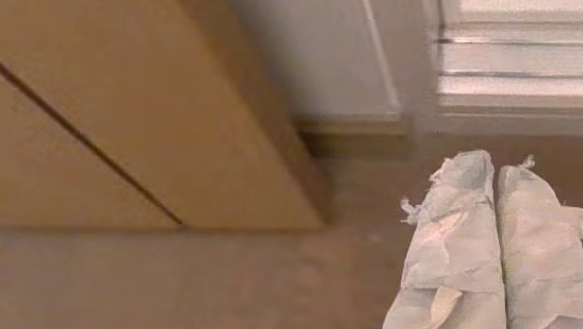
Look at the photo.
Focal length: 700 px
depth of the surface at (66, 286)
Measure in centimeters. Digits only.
81

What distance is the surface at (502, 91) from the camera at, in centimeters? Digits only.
70

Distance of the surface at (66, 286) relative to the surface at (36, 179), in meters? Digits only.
0.17

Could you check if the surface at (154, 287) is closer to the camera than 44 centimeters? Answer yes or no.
No.

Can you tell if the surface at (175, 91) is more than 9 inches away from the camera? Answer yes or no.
Yes.

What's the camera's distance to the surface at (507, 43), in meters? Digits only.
0.72

